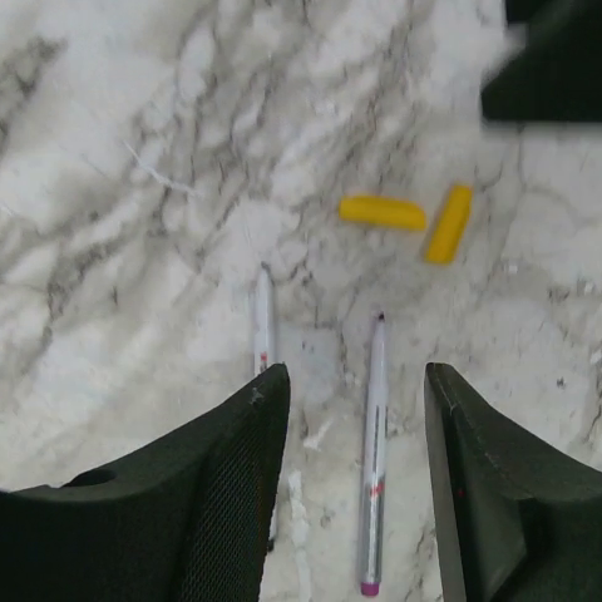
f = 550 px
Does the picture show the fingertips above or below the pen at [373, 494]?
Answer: above
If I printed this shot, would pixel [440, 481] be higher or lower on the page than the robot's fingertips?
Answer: lower
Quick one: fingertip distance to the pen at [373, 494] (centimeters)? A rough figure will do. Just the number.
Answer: 13
